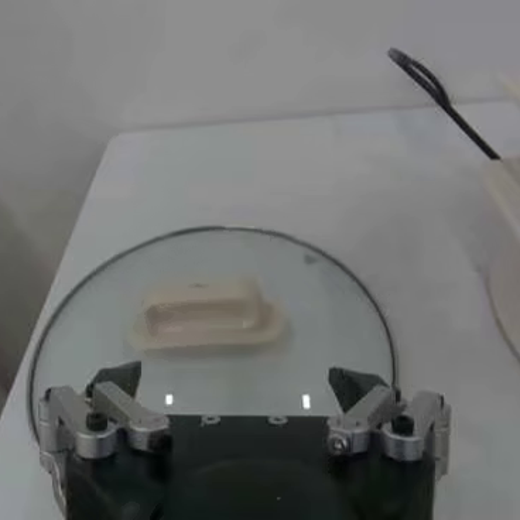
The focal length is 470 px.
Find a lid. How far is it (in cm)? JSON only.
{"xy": [207, 379], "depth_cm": 33.8}
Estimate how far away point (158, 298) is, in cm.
31.6
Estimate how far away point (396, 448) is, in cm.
14.5
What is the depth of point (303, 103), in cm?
59.1
